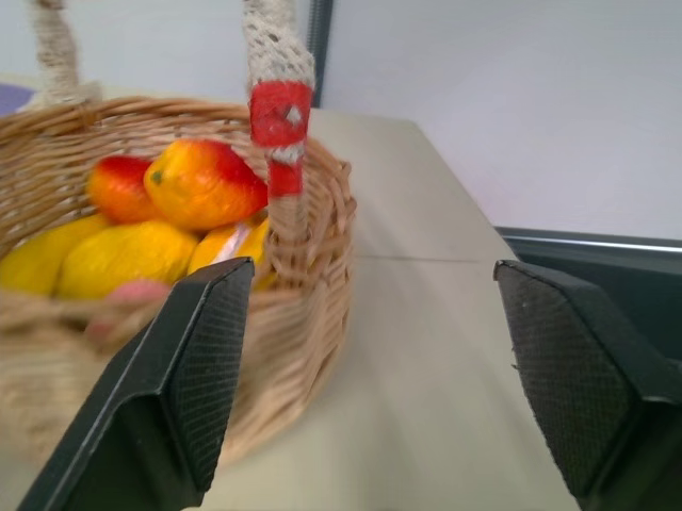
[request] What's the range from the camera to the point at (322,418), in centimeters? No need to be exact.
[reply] around 22 centimeters
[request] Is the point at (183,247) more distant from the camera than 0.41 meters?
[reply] nope
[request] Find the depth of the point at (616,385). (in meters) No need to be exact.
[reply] around 0.06 meters
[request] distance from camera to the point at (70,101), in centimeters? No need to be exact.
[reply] around 26 centimeters
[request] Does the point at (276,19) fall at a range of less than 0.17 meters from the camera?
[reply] yep
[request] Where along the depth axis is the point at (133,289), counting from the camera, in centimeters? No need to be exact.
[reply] around 19 centimeters
